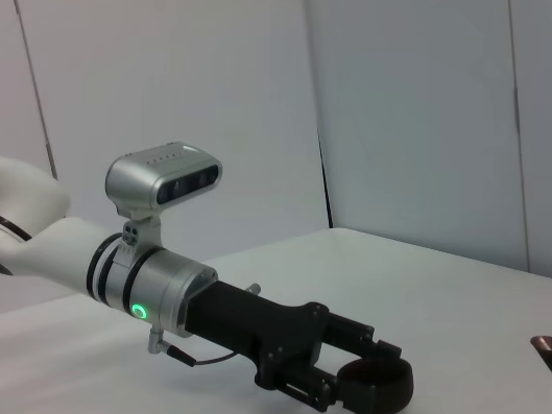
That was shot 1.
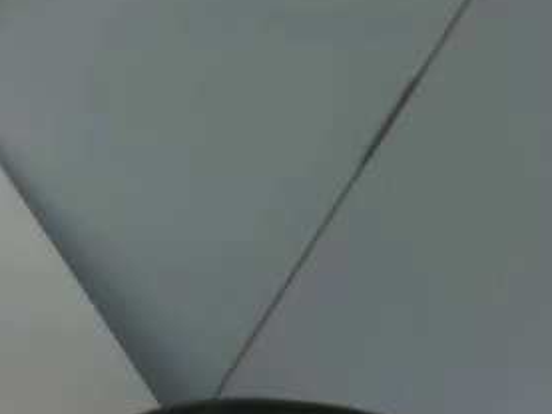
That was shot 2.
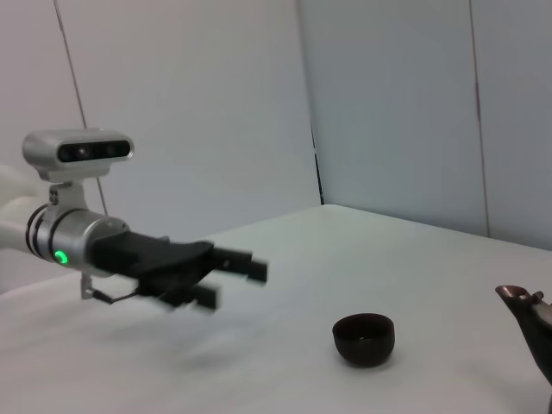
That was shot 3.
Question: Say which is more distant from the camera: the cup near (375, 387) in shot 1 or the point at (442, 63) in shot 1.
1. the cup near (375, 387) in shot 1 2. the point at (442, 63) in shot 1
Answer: 2

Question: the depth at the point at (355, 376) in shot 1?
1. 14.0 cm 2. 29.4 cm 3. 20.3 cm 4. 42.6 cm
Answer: 4

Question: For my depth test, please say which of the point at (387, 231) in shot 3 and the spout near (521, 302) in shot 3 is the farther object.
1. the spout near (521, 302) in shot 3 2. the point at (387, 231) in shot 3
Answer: 2

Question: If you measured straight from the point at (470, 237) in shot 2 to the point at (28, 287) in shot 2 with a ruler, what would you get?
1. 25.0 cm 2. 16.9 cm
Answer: 1

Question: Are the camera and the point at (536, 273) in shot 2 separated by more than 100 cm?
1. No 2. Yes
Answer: 1

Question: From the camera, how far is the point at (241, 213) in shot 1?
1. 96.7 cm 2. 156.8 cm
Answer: 1

